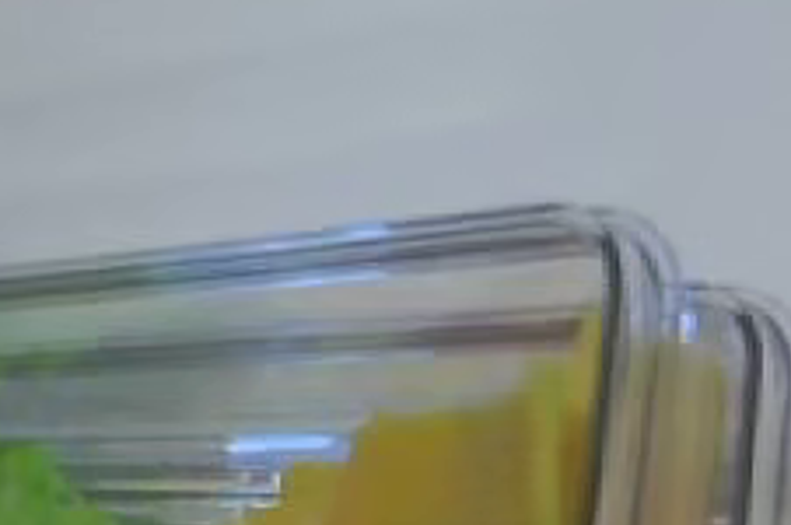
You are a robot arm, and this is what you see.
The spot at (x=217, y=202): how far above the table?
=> Roughly 0mm
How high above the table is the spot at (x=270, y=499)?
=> Roughly 29mm
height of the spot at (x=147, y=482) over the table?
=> Roughly 28mm
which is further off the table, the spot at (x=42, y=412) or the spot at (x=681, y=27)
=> The spot at (x=42, y=412)
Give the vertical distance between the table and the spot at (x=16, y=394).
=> Roughly 38mm
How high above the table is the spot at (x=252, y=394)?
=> Roughly 34mm
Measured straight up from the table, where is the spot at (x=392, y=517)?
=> Roughly 43mm
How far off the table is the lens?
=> Roughly 181mm
